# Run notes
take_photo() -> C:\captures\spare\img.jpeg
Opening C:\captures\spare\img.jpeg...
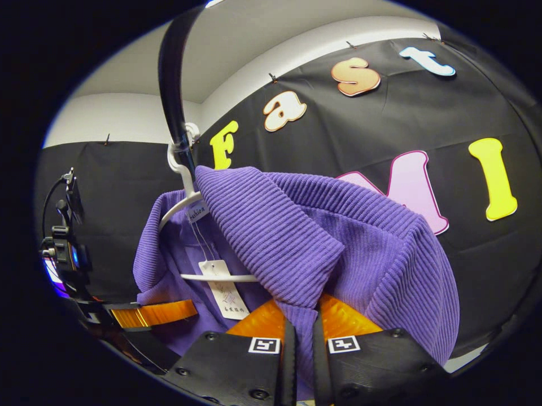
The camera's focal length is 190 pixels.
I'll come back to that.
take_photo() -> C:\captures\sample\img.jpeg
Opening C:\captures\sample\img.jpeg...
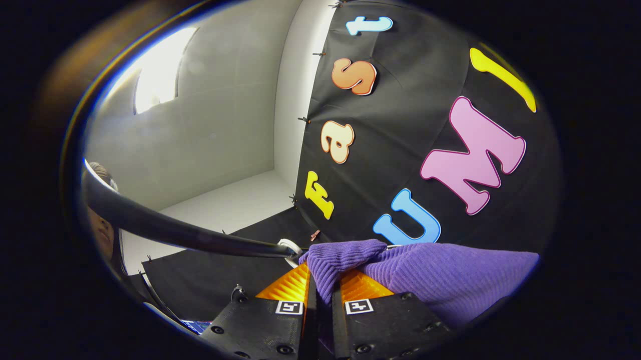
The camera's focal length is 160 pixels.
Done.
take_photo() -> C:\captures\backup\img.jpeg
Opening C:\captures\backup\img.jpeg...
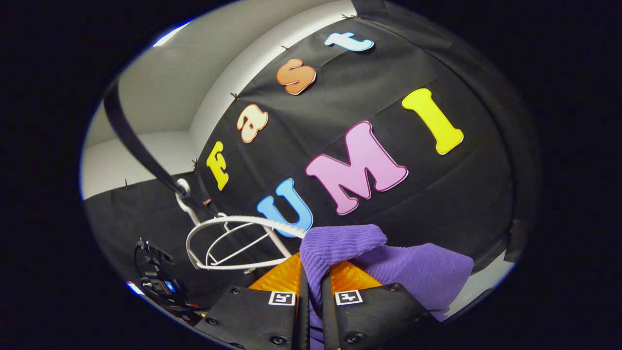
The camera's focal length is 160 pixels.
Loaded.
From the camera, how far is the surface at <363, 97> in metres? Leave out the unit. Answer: 0.48
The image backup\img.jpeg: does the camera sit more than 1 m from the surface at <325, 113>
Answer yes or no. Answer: no
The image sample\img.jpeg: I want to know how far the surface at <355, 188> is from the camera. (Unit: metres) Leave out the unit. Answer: 0.73
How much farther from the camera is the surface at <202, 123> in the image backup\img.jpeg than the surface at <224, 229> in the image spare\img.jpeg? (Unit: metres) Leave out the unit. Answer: 1.38
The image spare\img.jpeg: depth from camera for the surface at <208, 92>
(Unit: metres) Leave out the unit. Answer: 1.79
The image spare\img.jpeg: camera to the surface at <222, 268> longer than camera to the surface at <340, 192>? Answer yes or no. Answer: yes
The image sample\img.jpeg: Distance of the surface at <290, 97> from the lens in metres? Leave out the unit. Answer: 1.43
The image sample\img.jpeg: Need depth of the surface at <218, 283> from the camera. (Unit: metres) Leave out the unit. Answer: 0.89
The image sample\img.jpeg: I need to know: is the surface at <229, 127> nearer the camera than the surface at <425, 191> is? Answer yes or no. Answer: no
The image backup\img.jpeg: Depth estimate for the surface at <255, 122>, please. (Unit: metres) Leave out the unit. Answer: 0.73
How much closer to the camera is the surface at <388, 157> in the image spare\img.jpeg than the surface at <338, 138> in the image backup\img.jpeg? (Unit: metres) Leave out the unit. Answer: 0.12
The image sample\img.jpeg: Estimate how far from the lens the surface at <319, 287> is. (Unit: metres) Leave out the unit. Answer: 0.09
